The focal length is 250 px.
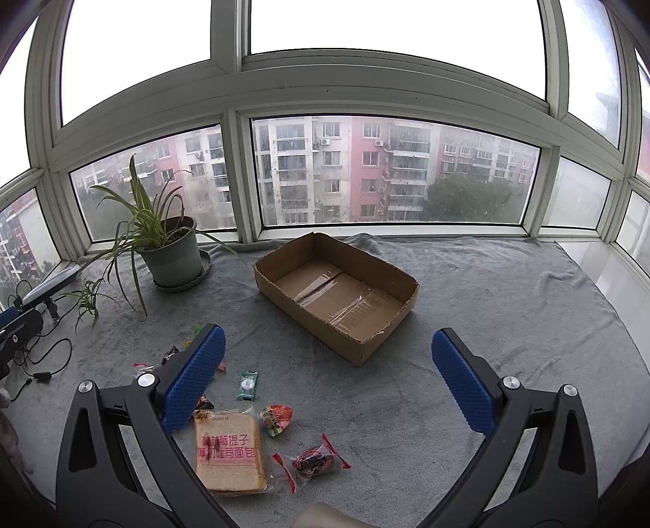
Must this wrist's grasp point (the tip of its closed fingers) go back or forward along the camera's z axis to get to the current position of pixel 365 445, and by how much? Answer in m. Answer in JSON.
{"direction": "forward", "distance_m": 0.110}

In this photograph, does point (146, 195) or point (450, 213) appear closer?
point (146, 195)

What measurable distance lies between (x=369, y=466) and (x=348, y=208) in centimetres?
55.5

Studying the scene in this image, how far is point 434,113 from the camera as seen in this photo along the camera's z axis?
1.479ft

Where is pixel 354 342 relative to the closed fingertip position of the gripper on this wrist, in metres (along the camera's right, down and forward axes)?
(0.034, 0.073, 0.180)

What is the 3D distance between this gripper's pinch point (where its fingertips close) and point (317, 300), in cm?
32.5

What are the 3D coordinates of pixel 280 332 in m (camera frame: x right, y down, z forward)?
(-0.076, 0.125, 0.396)

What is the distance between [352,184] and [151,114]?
51.6cm

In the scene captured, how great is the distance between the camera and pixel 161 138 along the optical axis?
47.7 cm

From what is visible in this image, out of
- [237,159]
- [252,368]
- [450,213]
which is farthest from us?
[450,213]

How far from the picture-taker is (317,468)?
7.77 inches

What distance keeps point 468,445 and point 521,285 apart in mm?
414

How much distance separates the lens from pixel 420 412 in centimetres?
27.1

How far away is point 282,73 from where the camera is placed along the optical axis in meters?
0.378

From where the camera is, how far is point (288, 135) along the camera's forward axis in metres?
0.515

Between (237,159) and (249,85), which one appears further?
(237,159)

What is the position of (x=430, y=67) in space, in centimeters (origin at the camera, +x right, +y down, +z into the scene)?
(23.3, -42.3, 40.6)

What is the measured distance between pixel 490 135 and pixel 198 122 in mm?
723

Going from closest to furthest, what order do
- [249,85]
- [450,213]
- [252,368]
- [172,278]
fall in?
[252,368] < [249,85] < [172,278] < [450,213]

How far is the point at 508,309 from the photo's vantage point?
1.336 ft

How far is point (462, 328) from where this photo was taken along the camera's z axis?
384 millimetres

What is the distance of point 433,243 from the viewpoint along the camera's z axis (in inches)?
24.25

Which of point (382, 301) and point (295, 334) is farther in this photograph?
point (382, 301)

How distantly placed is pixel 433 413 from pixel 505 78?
78.1 cm

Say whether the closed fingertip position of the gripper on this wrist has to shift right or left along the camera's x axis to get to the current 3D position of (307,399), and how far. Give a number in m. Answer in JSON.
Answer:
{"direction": "left", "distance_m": 0.027}

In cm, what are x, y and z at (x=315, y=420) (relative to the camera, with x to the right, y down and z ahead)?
(-1.5, 20.9, 27.2)

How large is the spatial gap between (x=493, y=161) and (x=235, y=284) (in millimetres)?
733
